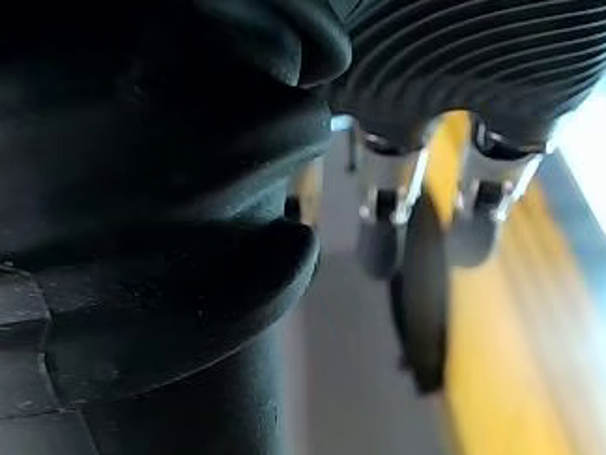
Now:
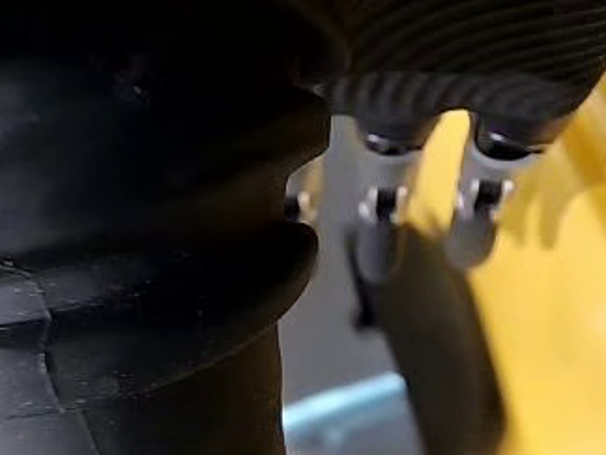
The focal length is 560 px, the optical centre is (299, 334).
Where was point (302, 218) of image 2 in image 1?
on the gripper
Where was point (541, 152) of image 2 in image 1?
on the gripper
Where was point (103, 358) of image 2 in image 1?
on the gripper
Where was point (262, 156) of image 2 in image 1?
on the gripper
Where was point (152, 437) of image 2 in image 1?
on the gripper
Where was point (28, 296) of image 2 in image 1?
on the gripper
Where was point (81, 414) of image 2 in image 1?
on the gripper
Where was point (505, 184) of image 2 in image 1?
on the gripper
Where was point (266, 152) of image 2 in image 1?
on the gripper
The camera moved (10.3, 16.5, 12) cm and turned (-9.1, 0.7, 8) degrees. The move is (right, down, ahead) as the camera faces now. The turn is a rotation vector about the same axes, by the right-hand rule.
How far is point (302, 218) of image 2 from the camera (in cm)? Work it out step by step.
Same point in image 1: it moves with the camera, so can't triangulate
Estimated depth ≈ 14.3 cm
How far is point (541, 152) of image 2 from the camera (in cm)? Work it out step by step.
Same point in image 1: it moves with the camera, so can't triangulate
Estimated depth ≈ 13.7 cm
